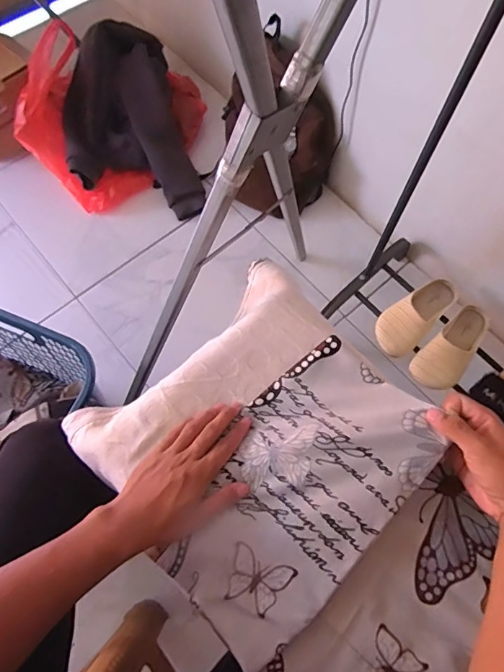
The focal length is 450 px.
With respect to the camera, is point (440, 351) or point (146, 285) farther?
point (146, 285)

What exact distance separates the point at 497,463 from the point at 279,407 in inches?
9.21

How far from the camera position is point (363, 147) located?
1.155m

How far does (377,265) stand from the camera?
3.533ft

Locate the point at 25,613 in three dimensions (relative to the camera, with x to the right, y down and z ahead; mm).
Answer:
(-188, 230, 389)

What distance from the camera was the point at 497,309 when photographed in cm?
112.7

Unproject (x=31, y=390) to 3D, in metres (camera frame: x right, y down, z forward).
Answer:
(-0.521, 0.127, 1.082)

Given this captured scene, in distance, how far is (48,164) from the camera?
1.292 m

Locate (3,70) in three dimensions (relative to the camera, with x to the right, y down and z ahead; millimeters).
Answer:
(-745, -799, 1331)

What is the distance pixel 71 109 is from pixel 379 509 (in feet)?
4.420

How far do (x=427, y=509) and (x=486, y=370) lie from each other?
58.6cm

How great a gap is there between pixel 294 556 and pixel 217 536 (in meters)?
0.084

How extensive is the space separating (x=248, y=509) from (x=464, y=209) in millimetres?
845

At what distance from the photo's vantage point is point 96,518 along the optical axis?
0.454m

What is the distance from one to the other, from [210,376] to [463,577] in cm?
35.2

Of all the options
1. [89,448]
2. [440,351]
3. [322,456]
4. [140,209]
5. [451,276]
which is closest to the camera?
[322,456]

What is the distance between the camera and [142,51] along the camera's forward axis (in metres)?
1.300

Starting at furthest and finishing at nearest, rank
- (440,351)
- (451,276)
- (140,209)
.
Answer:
(140,209)
(451,276)
(440,351)

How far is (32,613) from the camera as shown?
39.4 centimetres

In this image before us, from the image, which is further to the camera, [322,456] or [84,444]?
[84,444]

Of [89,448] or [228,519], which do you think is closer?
[228,519]

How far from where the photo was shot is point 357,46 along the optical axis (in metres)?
0.931

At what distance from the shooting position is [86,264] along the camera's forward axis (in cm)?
126.5
